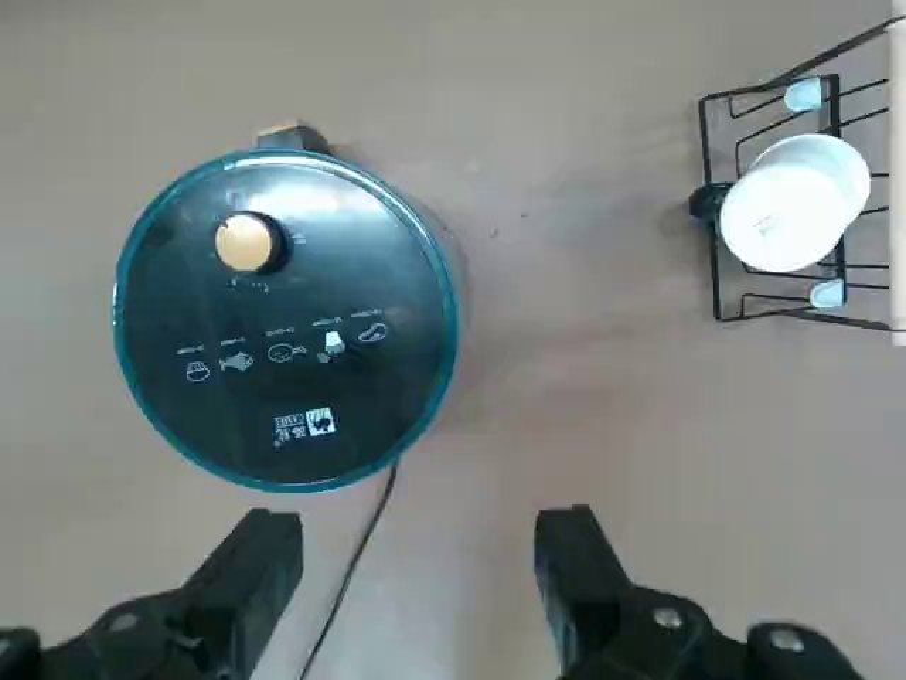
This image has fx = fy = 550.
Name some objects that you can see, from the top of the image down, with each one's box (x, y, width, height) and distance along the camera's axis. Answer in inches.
black wire rack: [689, 17, 217, 315], 22.5 in
white cup: [719, 135, 152, 137], 16.3 in

